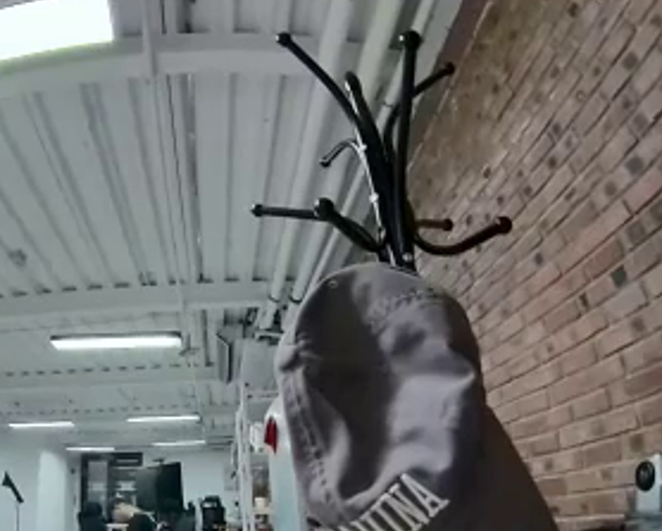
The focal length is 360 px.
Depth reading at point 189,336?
approximately 3.25 m
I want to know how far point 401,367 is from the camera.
approximately 0.20 m
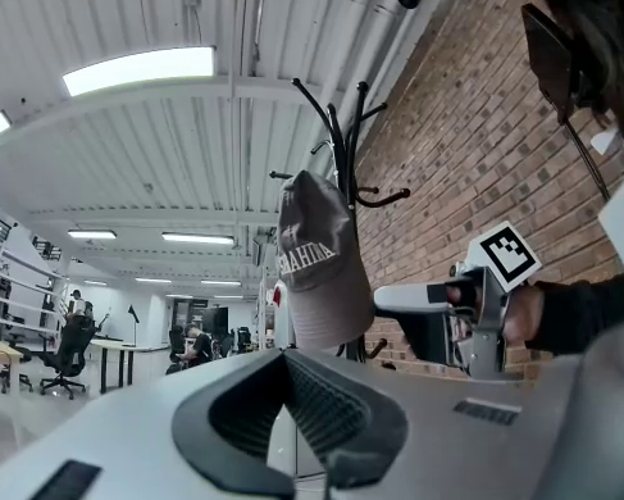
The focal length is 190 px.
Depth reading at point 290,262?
approximately 0.24 m
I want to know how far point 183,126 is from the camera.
approximately 1.44 m
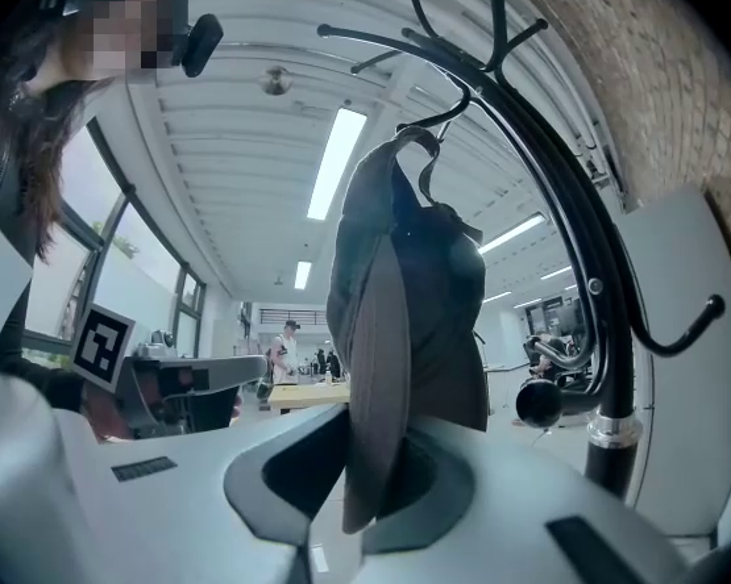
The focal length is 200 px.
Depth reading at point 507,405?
approximately 2.66 m
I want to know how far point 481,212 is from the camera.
approximately 2.51 m
